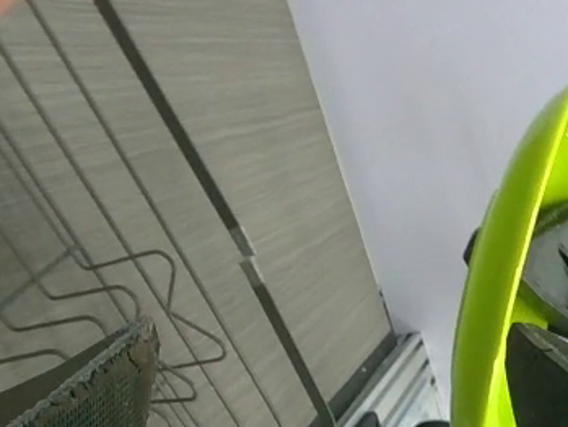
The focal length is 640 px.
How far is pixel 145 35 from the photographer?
1.789ft

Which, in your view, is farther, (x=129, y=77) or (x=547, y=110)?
(x=129, y=77)

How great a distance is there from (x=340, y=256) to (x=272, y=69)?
0.733ft

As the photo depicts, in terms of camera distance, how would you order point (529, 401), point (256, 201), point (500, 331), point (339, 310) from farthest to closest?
point (339, 310) > point (256, 201) > point (500, 331) > point (529, 401)

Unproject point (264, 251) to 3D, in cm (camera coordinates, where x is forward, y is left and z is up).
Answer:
(61.0, 1.7, -3.7)

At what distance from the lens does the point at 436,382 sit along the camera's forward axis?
898 millimetres

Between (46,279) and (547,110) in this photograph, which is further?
(46,279)

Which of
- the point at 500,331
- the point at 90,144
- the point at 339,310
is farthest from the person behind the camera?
the point at 339,310

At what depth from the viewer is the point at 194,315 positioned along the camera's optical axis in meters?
0.508

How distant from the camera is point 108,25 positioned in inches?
19.66

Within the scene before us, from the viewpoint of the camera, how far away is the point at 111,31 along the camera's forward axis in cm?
50.5

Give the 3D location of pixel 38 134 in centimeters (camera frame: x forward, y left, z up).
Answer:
(42.9, 15.6, 5.0)

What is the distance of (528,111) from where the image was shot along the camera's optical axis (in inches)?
30.02

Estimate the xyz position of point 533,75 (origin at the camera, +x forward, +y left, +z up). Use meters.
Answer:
(0.751, -0.300, 0.166)

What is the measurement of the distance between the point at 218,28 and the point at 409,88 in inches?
11.52

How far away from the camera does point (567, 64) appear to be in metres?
0.730

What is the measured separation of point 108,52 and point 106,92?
34mm

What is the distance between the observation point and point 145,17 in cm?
55.1

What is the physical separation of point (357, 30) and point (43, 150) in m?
0.524

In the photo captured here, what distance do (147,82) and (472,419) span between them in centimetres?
41.7

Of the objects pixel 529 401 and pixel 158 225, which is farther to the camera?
pixel 158 225

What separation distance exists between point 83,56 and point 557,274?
368mm

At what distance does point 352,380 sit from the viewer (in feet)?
2.307
